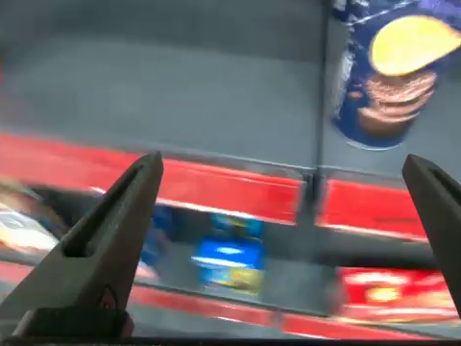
**which of the dark blue cracker box seen at <229, 259> and the shelved can seen at <408, 33> does the camera see from farther away**
the dark blue cracker box

**Can I get the width of the dark blue cracker box seen at <229, 259>? Give it in mm.**
110 millimeters

